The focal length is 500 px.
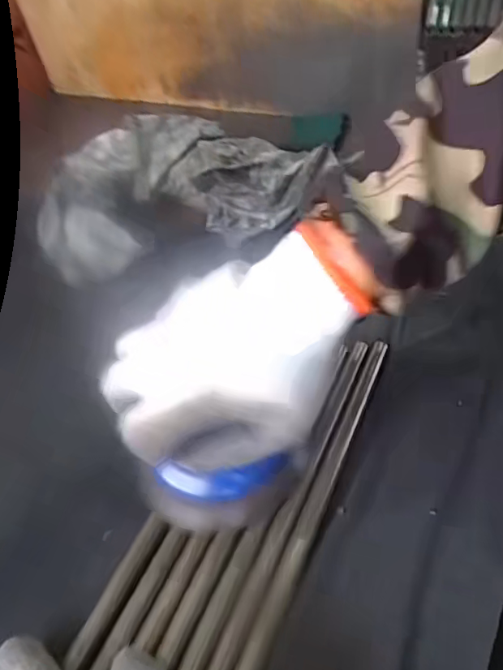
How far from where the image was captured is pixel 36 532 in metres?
0.344

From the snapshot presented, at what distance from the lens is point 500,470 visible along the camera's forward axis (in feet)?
1.057

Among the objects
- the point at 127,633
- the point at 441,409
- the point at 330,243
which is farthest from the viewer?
the point at 441,409

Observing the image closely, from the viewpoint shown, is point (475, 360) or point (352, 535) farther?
point (475, 360)

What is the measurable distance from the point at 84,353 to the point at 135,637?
1.013 ft

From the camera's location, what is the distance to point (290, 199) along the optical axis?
51.9cm

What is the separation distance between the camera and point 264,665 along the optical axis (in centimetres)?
26.2

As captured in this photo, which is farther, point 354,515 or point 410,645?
point 354,515

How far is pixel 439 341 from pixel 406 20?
421 millimetres

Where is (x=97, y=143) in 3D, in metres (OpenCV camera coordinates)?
(-0.183, -0.228, 0.595)

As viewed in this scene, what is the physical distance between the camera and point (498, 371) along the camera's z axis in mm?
377

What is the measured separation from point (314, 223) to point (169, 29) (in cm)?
60.2

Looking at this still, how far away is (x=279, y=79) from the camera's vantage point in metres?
0.744

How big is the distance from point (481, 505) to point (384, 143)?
0.543 meters

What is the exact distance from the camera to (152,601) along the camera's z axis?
0.976ft

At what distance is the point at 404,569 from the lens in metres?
0.287

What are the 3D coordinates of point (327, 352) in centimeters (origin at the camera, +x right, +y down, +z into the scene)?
(4.0, 0.9, 26.3)

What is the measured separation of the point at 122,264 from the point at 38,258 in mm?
88

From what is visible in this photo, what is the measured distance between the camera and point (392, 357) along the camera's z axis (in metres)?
0.397

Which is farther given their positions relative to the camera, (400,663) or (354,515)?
(354,515)

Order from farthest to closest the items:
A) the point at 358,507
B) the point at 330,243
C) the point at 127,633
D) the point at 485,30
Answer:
the point at 485,30, the point at 358,507, the point at 127,633, the point at 330,243

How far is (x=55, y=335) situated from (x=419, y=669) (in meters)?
0.435

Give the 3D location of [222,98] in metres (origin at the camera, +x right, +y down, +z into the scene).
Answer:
(-0.045, -0.371, 0.784)
